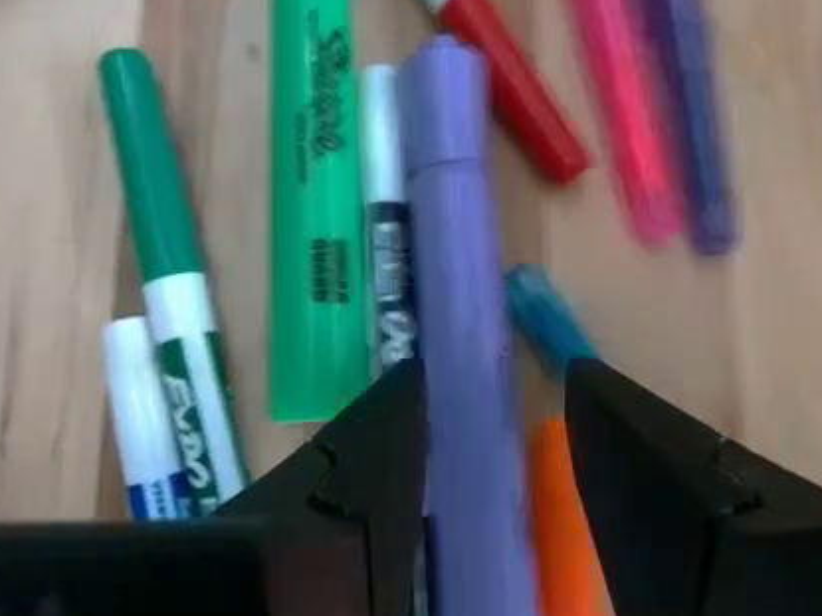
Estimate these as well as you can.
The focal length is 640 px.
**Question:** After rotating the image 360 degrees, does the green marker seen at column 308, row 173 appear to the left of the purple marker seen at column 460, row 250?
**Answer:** Yes.

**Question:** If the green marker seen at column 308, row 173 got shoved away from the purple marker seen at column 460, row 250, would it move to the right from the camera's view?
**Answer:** No.

